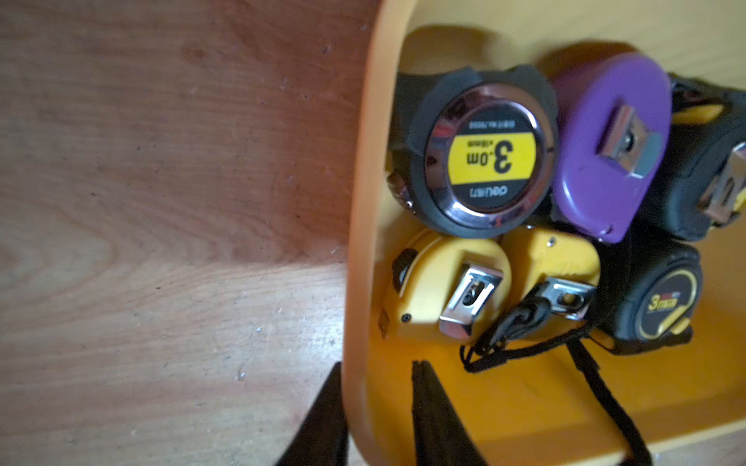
How far ahead, along the approach direction, is the black tape measure at (472, 146) from the gripper fingers?
Roughly 1.3 inches.

How far do the arm's fingertips sit from the shallow yellow plastic tub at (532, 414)?
Roughly 3.0 inches.

So is the purple tape measure at (612, 94) left of the fingers, or right of them?
Right.

hmm, the black tape measure at (472, 146)... left of my hand or right?
Right.

How far is the metal belt clip at (480, 280) from the end of the gripper fingers?
Roughly 2.4 inches.

What forward distance along the gripper's axis separates the fingertips from the purple tape measure at (612, 94)?
Roughly 2.2 inches.

